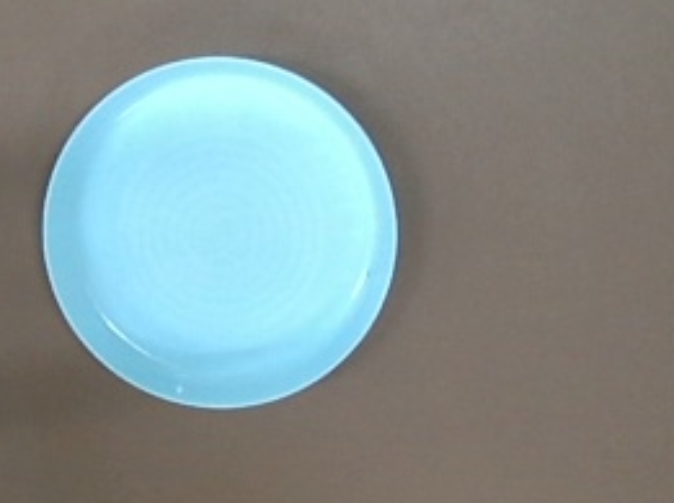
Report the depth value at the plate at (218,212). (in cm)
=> The camera is separated from the plate at (218,212) by 53.1cm.
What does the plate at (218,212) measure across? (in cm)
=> In reality, the plate at (218,212) is 18.4cm wide.
